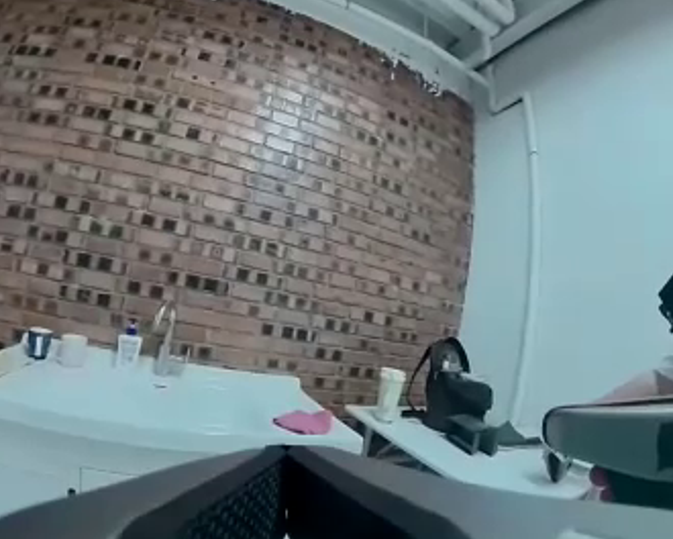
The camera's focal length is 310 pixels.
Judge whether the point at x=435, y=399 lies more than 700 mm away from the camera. yes
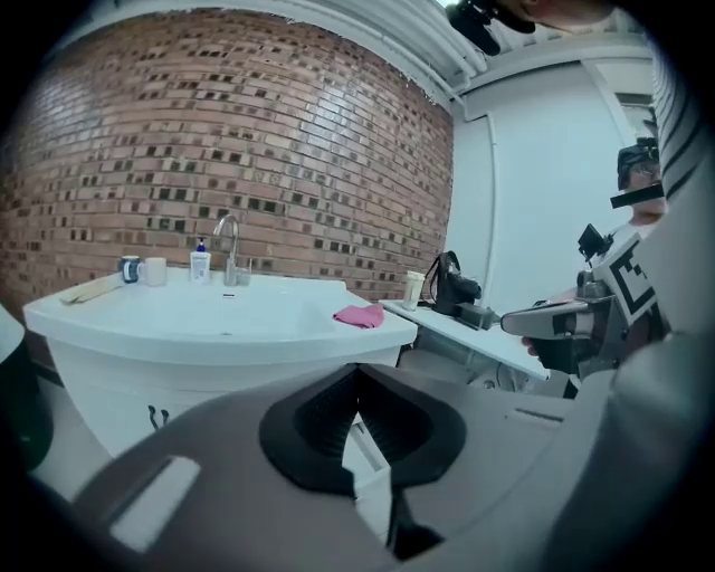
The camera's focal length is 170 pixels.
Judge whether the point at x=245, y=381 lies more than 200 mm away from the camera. yes
